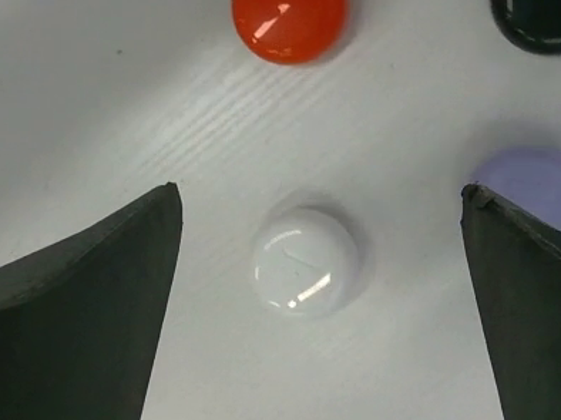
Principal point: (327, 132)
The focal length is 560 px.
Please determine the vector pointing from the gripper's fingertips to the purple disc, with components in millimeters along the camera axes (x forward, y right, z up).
(65, 85, -1)
